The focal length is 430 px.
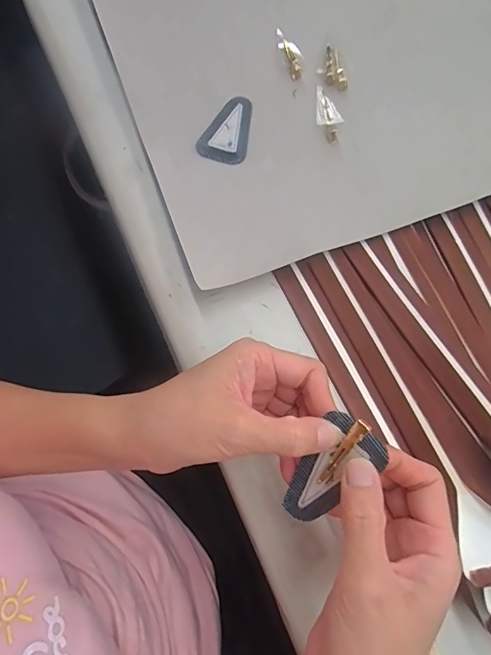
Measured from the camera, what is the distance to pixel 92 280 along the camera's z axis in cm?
168.0

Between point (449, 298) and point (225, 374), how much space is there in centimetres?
20.4

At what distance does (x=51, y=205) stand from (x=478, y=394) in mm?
1441

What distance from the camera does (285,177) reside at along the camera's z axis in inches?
14.11

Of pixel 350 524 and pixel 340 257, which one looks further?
pixel 340 257

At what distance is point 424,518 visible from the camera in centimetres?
22.5

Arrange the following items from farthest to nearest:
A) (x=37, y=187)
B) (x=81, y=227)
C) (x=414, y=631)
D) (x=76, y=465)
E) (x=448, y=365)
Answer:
1. (x=81, y=227)
2. (x=37, y=187)
3. (x=448, y=365)
4. (x=76, y=465)
5. (x=414, y=631)

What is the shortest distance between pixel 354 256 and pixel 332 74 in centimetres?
17.9

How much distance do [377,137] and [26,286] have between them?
1.542 metres

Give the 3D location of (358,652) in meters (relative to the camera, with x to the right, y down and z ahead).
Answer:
(0.050, 0.145, 0.190)

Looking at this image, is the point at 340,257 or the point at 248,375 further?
the point at 340,257

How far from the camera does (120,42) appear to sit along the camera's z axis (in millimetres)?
402

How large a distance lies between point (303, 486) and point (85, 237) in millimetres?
1534

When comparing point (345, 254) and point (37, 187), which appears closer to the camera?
point (345, 254)

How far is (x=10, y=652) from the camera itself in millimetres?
208

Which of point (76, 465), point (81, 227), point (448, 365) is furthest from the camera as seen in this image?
point (81, 227)

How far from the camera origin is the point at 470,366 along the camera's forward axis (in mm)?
314

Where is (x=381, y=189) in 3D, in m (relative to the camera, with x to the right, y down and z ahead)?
(0.112, -0.113, 0.352)

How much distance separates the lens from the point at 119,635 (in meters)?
0.305

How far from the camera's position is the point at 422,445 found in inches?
11.93

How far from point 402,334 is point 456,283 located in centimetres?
6.8

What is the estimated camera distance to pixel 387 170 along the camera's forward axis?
0.357 meters

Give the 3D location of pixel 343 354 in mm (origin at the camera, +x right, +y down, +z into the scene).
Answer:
(75, 21, 326)
